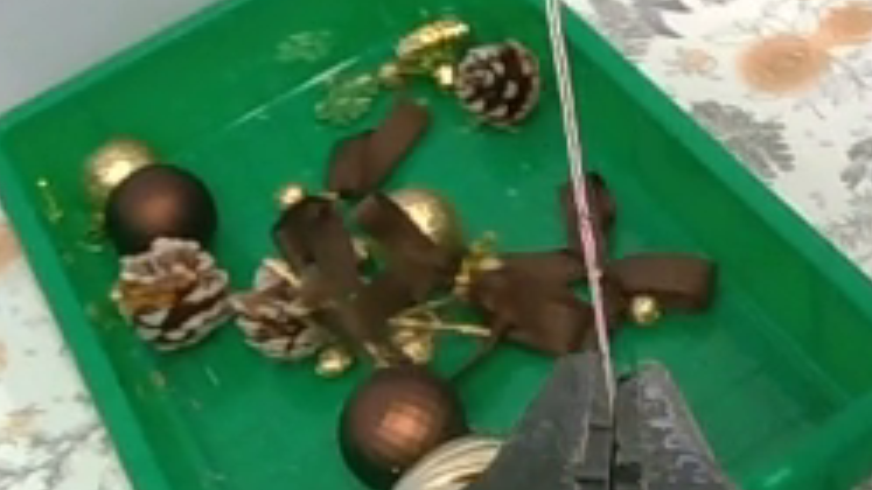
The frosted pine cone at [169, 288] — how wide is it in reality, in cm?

4.0

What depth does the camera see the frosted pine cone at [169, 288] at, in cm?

55.5

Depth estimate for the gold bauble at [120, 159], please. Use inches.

24.2

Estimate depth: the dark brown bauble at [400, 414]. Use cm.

49.1

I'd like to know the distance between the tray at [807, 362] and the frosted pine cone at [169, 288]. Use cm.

25.8

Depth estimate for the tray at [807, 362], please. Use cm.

52.0

